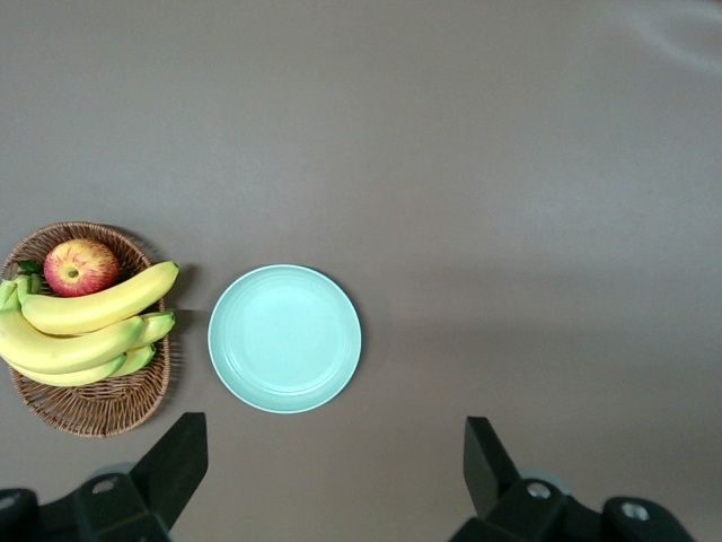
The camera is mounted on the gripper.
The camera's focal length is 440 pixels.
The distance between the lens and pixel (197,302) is 582 mm.
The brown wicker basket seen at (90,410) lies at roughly 578 mm from the camera.
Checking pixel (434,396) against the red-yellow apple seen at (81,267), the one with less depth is the red-yellow apple seen at (81,267).
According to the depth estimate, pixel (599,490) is 632 mm from the camera.
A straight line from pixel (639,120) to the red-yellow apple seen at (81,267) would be 722 mm long.
